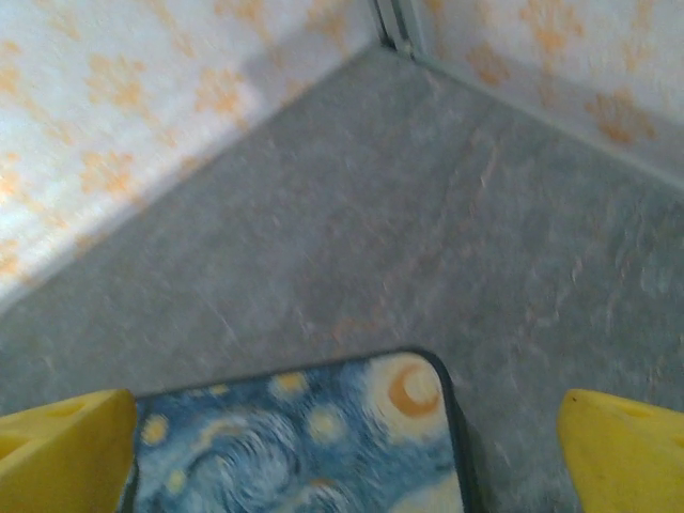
less depth (the spot at <13, 370> vs the spot at <350, 282>): the spot at <350, 282>
the spot at <138, 289> observed depth: 365 mm
the spot at <325, 197> depth: 345 mm
nearer of the spot at <152, 141> and the spot at <596, 166>: the spot at <596, 166>
